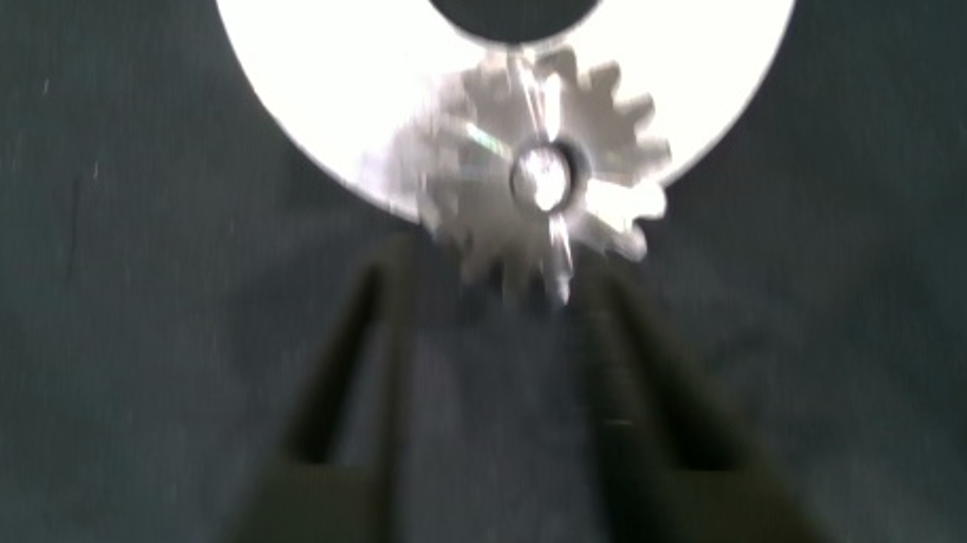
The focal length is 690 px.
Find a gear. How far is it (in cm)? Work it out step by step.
Position in the image: (539, 183)
Endpoints: (437, 151), (662, 198)
Size in pixels = √((662 − 437)² + (198 − 151)²) = 230 px
Real size ≈ 5.3 cm
Distance from the camera = focal length × real size / size in pixels = 690 × 5.3 / 230 = 15.9 cm
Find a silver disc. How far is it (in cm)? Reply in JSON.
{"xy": [355, 58], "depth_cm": 15.9}
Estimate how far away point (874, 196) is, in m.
0.187
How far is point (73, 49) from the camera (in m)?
0.160
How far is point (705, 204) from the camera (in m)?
0.183
